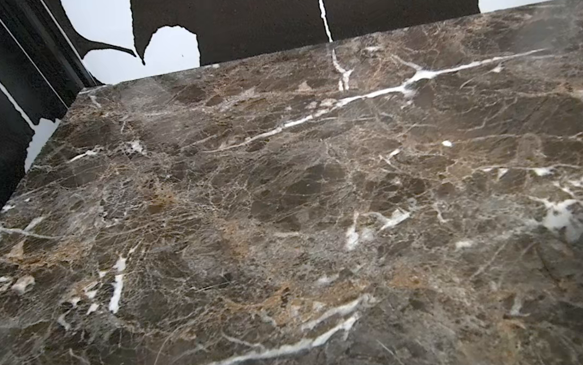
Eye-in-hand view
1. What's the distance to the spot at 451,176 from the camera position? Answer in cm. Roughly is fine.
Roughly 23 cm from the viewpoint.
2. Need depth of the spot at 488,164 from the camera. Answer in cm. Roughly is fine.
It's roughly 23 cm from the lens.
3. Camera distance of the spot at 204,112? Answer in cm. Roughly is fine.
Roughly 34 cm.
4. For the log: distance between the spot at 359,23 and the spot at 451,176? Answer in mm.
Close to 230 mm.
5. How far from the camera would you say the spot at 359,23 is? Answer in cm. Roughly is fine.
The depth is 40 cm.
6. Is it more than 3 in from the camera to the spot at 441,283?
Yes.
